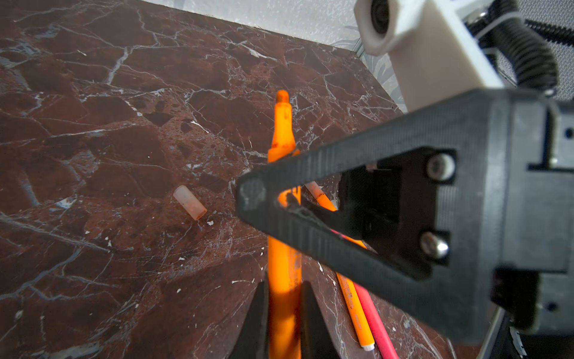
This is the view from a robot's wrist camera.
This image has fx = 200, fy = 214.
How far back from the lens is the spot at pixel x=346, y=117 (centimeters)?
46.2 centimeters or so.
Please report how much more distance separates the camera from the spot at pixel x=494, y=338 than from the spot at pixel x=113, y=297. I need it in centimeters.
14.2 centimeters behind.
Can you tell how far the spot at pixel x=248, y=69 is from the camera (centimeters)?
That's 39.6 centimeters.
